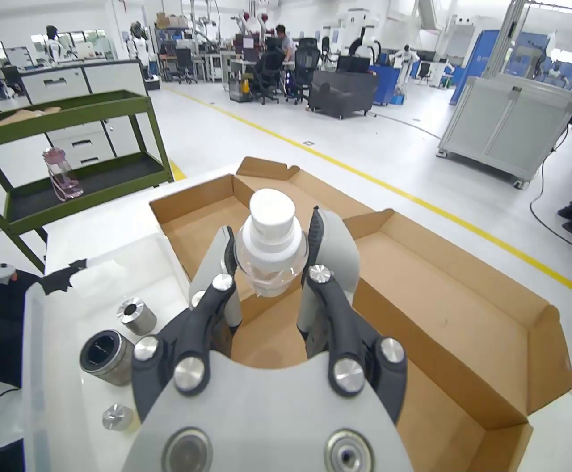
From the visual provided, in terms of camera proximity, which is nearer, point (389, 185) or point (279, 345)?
point (279, 345)

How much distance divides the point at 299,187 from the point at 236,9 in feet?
23.458

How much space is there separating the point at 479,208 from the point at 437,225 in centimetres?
55.3

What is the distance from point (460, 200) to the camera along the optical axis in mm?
1731

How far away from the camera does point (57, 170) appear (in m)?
0.842

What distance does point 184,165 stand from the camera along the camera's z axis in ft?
6.731

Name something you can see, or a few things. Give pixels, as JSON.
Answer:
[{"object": "spray bottle", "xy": [272, 208]}]

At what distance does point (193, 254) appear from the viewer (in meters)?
0.438

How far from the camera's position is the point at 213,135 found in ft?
8.736

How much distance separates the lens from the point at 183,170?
1970 mm

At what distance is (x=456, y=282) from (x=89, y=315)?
0.659 meters

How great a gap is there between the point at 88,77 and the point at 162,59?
195.87 inches

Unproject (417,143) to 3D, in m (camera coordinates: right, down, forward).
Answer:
(1.774, -1.077, 2.663)

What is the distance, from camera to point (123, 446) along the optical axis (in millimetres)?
225

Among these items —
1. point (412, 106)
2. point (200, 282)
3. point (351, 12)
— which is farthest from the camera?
point (412, 106)

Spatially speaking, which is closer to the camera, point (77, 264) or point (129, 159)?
point (77, 264)

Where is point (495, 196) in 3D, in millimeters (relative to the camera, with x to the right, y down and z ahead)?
(1955, -278, 1792)

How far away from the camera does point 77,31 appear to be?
4.041 m
